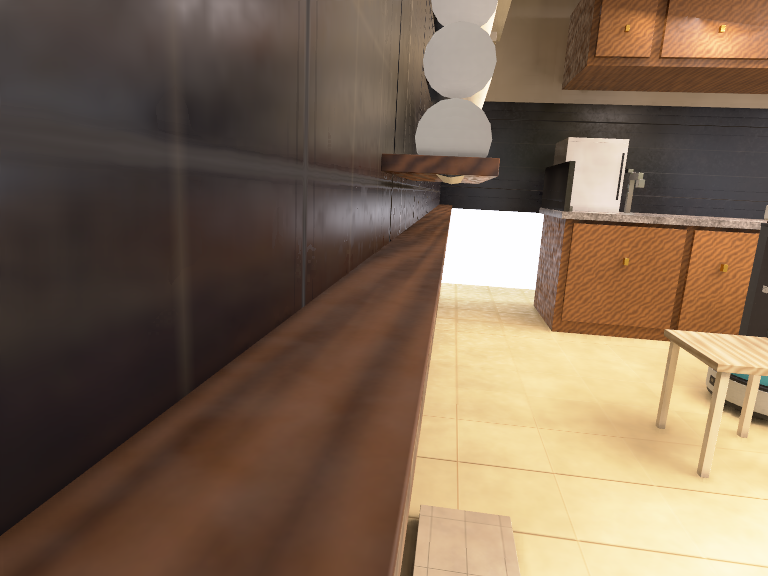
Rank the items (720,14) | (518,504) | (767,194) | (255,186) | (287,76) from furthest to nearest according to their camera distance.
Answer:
(767,194) → (720,14) → (518,504) → (287,76) → (255,186)

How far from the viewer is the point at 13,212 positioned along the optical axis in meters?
0.14

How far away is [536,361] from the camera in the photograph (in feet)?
9.65

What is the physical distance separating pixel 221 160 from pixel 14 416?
163mm

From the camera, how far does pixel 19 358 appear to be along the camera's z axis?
0.15 metres

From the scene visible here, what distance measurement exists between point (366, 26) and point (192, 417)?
566 mm

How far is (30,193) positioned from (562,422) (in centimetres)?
229.9

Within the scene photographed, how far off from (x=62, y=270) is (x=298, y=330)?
8.41 inches

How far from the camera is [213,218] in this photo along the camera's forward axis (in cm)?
26.1

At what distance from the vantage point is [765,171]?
158.70 inches

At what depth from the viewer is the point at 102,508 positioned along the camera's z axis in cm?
16.0

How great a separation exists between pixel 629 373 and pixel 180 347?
9.992 feet

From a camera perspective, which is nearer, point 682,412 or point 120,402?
point 120,402

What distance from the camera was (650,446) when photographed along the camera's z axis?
6.510 feet

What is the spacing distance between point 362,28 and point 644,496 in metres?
1.74

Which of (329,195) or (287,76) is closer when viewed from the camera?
(287,76)

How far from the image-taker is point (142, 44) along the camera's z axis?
19.3cm

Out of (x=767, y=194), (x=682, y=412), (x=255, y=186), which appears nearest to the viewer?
(x=255, y=186)

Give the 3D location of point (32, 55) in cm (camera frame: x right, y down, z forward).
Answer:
(-10.6, -7.0, 14.4)

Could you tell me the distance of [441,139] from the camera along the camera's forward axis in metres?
0.81

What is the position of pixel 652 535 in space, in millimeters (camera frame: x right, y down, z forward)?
(817, 753, 1453)

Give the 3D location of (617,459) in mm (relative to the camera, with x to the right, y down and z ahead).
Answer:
(915, 672, 1871)

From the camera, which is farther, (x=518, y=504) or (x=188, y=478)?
(x=518, y=504)
